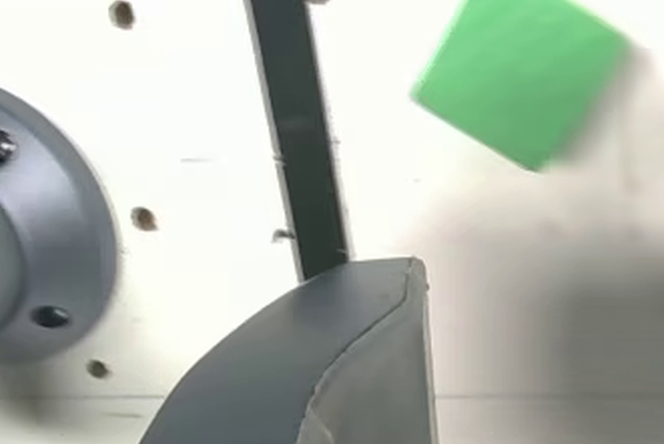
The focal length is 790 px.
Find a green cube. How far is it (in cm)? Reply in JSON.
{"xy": [522, 63], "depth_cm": 19.3}
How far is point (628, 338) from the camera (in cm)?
26.6
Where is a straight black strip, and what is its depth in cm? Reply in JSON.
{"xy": [295, 117], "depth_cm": 24.9}
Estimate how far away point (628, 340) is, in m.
0.266
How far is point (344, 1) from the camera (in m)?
0.231
